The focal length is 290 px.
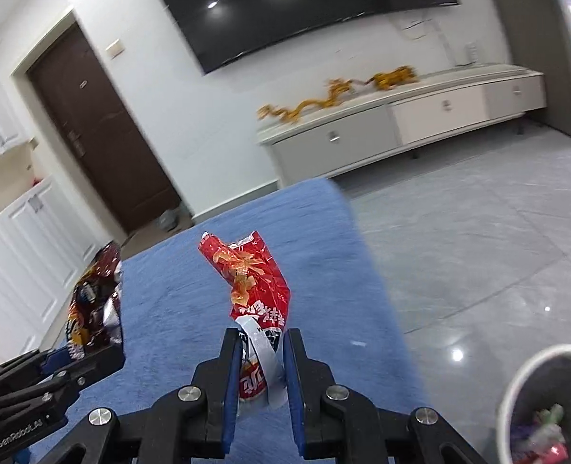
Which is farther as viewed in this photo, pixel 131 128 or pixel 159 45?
pixel 131 128

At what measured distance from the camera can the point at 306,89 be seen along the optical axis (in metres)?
1.441

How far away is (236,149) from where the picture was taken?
1593mm

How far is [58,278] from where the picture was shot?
5.488ft

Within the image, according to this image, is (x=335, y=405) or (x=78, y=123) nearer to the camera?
(x=335, y=405)

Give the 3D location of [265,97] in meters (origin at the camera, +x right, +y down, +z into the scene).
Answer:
(-0.094, -0.724, 1.449)

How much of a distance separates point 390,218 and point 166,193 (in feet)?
6.094

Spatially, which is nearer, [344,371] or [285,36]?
[344,371]

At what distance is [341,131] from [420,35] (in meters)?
0.865

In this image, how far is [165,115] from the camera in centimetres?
145.5

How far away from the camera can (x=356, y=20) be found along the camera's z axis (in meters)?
1.247

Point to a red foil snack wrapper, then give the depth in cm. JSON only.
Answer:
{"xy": [254, 293], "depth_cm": 12.9}

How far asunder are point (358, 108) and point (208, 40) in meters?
0.802

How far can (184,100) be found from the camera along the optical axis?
4.663ft

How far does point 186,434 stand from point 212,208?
5.852ft

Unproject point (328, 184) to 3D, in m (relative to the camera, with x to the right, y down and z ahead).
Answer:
(0.077, -0.085, 0.515)

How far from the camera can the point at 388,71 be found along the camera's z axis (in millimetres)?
1396

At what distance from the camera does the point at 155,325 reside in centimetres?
36.9
